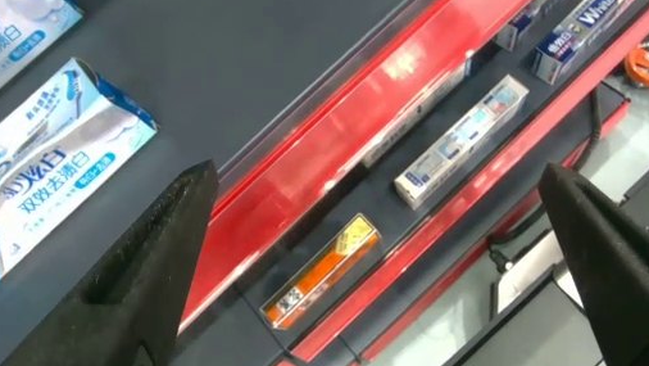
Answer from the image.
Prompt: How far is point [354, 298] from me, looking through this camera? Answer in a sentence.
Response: Relative to the camera, point [354, 298] sits at a depth of 58.7 centimetres.

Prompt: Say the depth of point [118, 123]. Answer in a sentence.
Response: Seen from the camera, point [118, 123] lies at a depth of 20.6 centimetres.

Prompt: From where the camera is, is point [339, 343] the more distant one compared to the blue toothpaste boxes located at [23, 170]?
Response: Yep

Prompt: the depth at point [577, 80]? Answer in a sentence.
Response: The distance from the camera to point [577, 80] is 61.8 centimetres.

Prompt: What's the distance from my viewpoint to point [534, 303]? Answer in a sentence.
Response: Along the camera's viewing axis, point [534, 303] is 30.3 centimetres out.

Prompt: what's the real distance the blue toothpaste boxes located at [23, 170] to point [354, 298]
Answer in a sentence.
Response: The distance separating the blue toothpaste boxes located at [23, 170] and point [354, 298] is roughly 46.4 centimetres.

